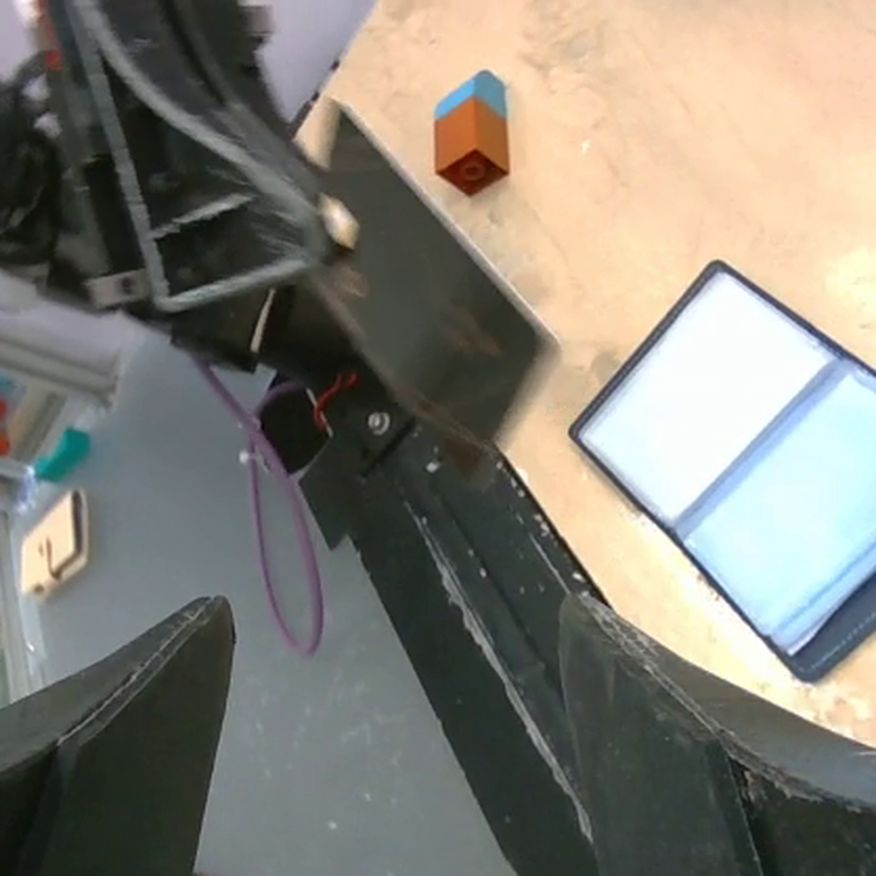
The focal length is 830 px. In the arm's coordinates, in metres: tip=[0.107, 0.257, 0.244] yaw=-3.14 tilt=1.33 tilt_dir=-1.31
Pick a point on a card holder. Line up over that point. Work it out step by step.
Card holder: at (822, 497)
Where the gripper would land: (846, 709)
Gap right in the image: about 0.010 m, after correcting for the viewing angle (in raw pixels, the point is left of the landing spot)
Gap up in the image: about 0.077 m
Image right, in the arm's axes = (cos(yaw), sin(yaw)) = (cos(-3.14), sin(-3.14)) = (-1.000, -0.002)
Image up, in the arm's axes = (-sin(yaw), cos(yaw)) = (0.002, -1.000)
Move = gap right * image right + gap up * image up = 0.010 * (-1.000, -0.002) + 0.077 * (0.002, -1.000) = (-0.010, -0.077) m
Target = tip + move = (0.107, 0.257) + (-0.010, -0.077) = (0.097, 0.180) m
Length of the move = sqrt((-0.010)^2 + (-0.077)^2) = 0.078 m
Lined up before the move (within 0.02 m)? 0.078 >= 0.02, so no
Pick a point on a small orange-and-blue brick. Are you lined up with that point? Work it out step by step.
Small orange-and-blue brick: at (472, 156)
Where the gripper would land: (846, 709)
Gap right in the image: about -0.134 m
Gap up in the image: about 0.320 m
Image right, in the arm's axes = (cos(yaw), sin(yaw)) = (cos(-3.14), sin(-3.14)) = (-1.000, -0.002)
Image up, in the arm's axes = (-sin(yaw), cos(yaw)) = (0.002, -1.000)
Move = gap right * image right + gap up * image up = -0.134 * (-1.000, -0.002) + 0.320 * (0.002, -1.000) = (0.135, -0.320) m
Target = tip + move = (0.107, 0.257) + (0.135, -0.320) = (0.242, -0.063) m
Length of the move = sqrt(0.135^2 + (-0.320)^2) = 0.347 m
Lined up (within 0.02 m)? 0.347 >= 0.02, so no
